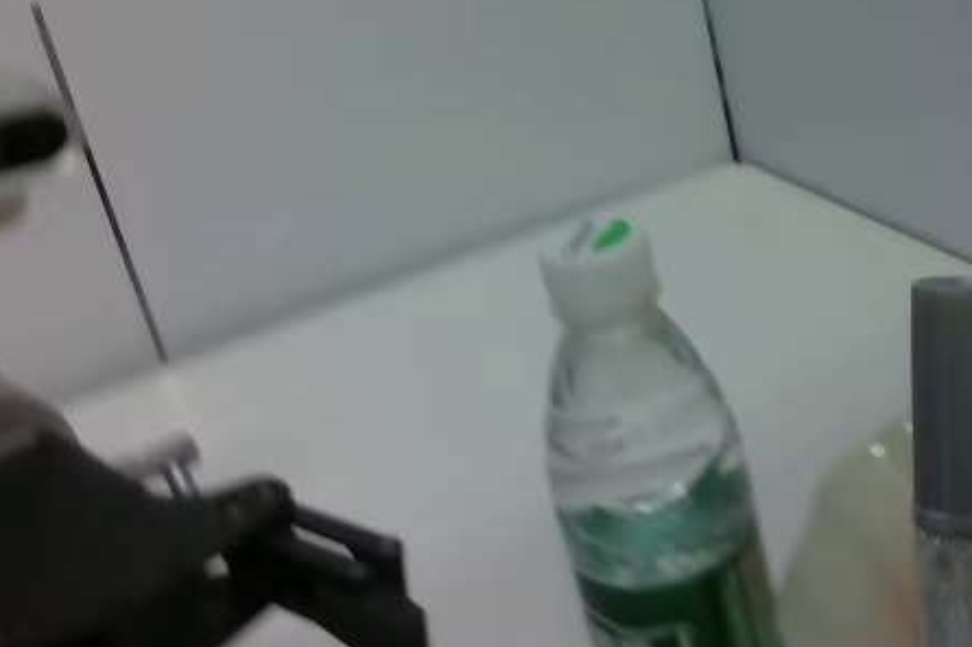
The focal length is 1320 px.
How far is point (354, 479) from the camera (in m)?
0.638
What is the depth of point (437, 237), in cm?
86.9
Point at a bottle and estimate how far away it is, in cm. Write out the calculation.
Pixel: (649, 479)
Edge pixels: (548, 471), (737, 434)
Size in the image = √((737 - 548)² + (471 - 434)²) = 193 px
Actual size ≈ 5.7 cm
Distance from the camera = focal length · actual size / size in the image = 1320 · 5.7 / 193 = 39.0 cm
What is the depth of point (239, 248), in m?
0.815
